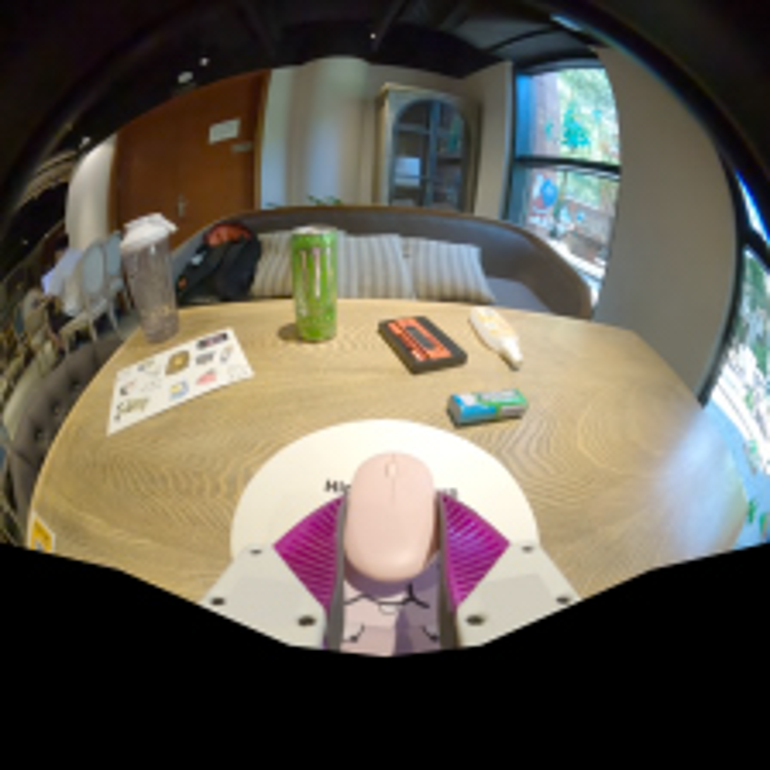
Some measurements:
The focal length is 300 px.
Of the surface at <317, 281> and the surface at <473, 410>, the surface at <473, 410> is lower.
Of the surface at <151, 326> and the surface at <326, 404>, the surface at <151, 326> is higher.
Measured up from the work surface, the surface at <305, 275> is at 96 mm.
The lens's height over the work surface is 208 mm.
